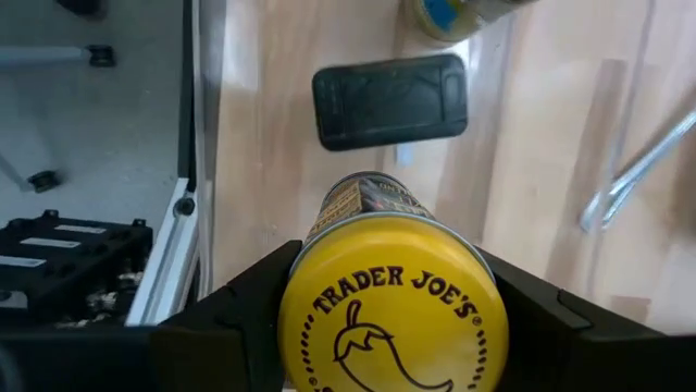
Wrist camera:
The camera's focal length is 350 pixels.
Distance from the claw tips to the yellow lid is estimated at 41 millimeters.
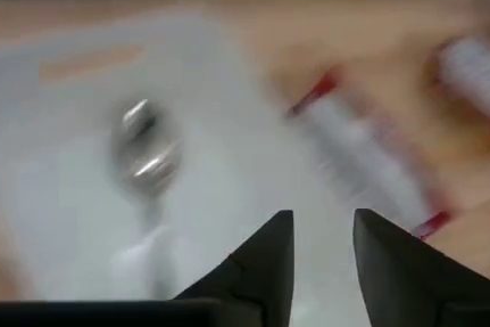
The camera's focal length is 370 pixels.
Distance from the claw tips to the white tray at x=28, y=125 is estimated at 217 millimeters.
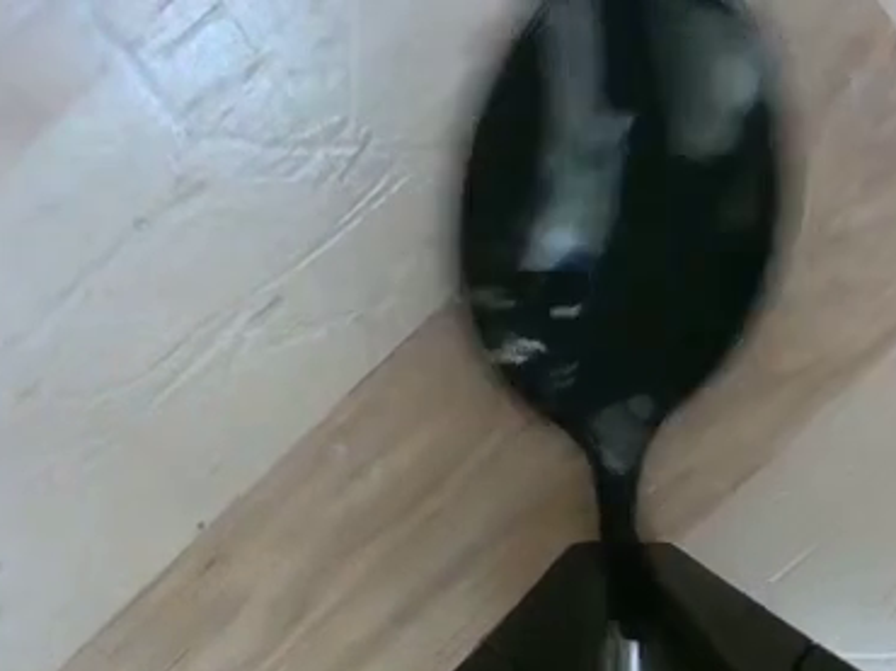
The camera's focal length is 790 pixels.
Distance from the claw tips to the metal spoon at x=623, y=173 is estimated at 55 millimeters.
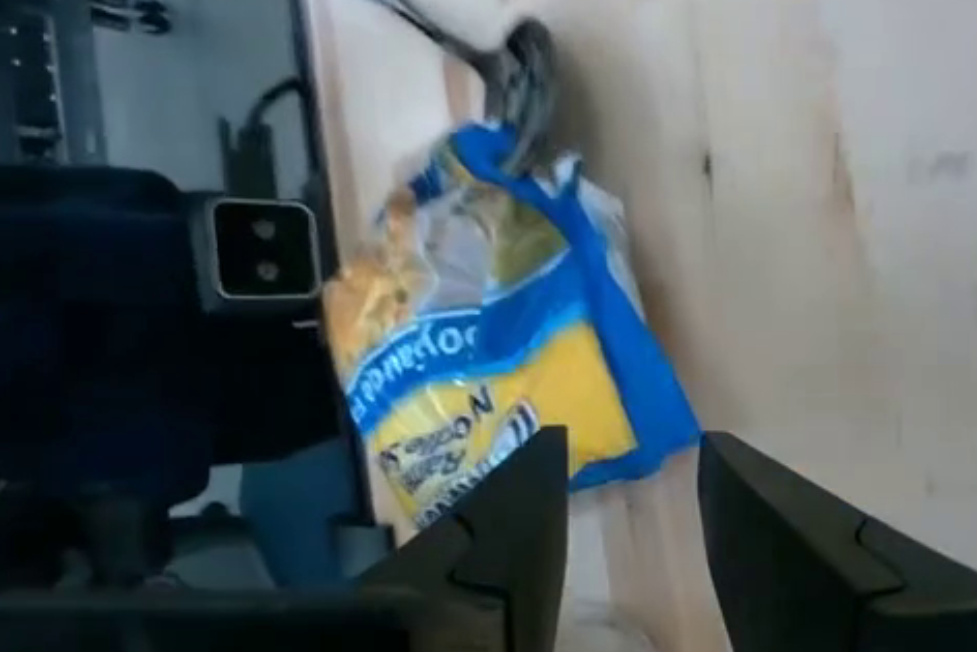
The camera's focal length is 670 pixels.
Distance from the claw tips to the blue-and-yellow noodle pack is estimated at 57 millimeters.
